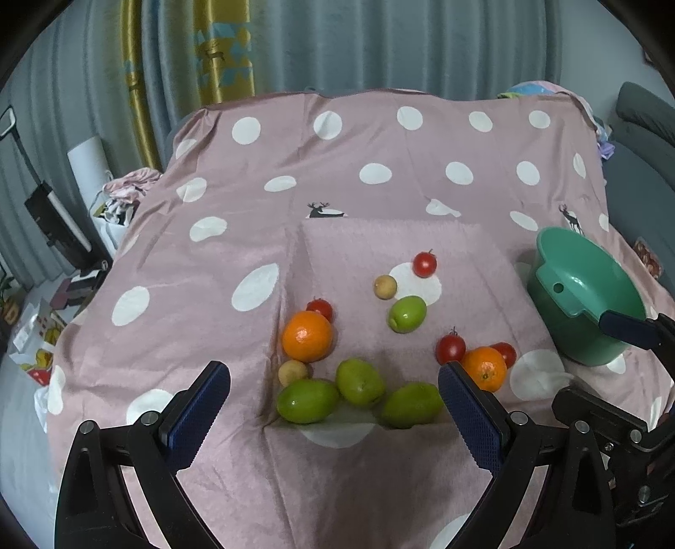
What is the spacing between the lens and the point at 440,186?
48.9cm

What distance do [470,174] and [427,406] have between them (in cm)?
54.6

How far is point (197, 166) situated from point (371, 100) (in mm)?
442

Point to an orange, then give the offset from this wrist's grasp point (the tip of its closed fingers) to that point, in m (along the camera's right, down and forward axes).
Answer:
(307,336), offset (-0.024, 0.006, 0.086)

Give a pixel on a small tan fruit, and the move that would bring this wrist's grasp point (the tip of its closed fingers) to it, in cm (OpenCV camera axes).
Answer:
(292, 372), offset (-3.6, 3.5, 7.7)

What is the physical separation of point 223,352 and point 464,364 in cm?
22.3

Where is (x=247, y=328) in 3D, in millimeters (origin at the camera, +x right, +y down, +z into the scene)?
(-87, 40, 246)

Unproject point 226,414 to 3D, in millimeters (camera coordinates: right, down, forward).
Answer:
(-86, 99, 174)

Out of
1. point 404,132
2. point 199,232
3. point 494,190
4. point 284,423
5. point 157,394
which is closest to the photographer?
point 284,423

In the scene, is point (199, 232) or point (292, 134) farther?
point (292, 134)

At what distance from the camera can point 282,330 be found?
0.24 m

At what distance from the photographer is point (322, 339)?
22.1cm

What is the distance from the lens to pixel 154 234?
0.40 m

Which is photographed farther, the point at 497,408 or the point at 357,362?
the point at 357,362

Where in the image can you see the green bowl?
(582,292)

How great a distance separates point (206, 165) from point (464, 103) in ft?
2.23

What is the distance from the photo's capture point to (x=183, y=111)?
67.3cm

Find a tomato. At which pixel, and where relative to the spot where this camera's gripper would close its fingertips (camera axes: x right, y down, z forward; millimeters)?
(424, 263), offset (109, -65, 173)

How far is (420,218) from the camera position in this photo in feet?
1.29

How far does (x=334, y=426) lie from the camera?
17.1cm

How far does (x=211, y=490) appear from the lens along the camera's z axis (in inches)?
5.37

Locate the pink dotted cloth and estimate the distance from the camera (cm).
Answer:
(380, 148), 52.8 cm
